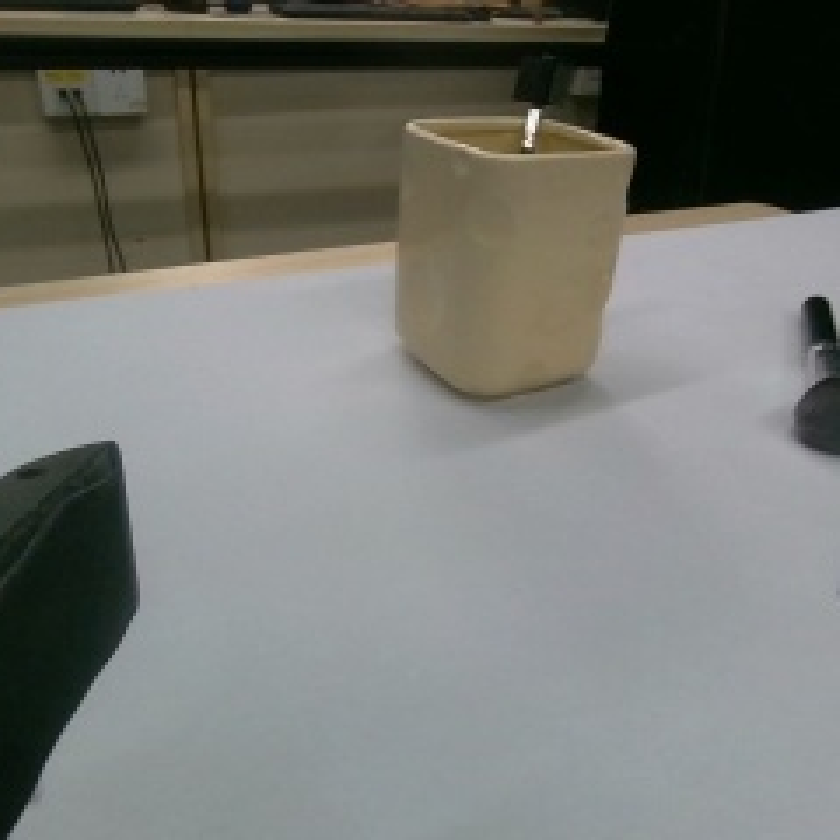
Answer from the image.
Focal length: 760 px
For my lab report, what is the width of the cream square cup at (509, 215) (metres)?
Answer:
About 0.098 metres, judging by the image.
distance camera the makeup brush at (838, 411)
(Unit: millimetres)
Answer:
317 millimetres.
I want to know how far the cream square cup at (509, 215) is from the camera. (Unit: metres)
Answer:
0.295 metres or so.
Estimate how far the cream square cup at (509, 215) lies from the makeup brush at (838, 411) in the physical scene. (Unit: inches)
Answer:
Around 6.4 inches.
